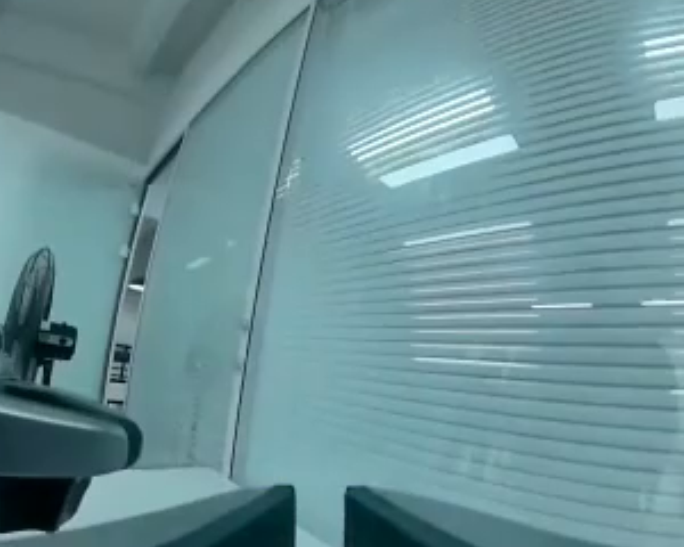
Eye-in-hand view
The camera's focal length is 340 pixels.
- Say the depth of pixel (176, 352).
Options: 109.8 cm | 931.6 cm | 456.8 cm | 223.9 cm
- 109.8 cm
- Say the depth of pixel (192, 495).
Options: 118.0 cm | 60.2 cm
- 60.2 cm
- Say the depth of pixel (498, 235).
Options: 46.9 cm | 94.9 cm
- 46.9 cm
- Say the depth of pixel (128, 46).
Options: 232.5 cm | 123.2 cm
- 232.5 cm
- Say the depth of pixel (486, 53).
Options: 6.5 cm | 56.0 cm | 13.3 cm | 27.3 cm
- 56.0 cm
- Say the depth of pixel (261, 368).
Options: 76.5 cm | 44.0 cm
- 76.5 cm
